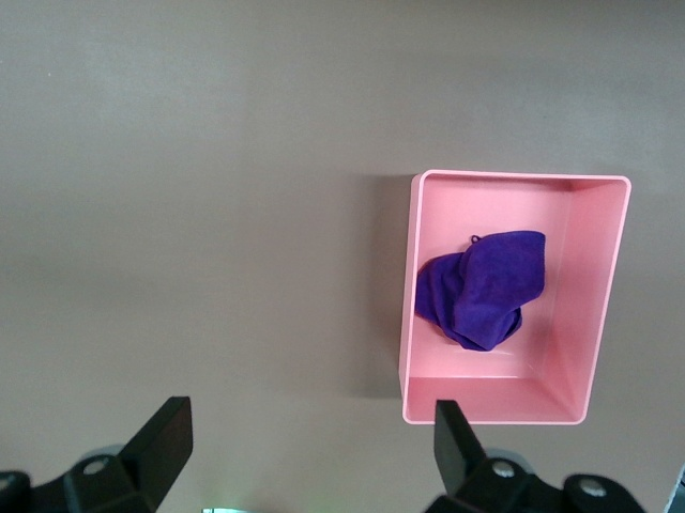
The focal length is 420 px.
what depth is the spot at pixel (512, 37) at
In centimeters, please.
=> 51.2 cm
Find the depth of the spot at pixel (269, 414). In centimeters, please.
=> 63.6 cm
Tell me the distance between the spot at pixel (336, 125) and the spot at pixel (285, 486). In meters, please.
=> 0.568 m
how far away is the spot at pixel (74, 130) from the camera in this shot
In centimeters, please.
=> 52.6 cm
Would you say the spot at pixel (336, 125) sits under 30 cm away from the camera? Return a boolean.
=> false
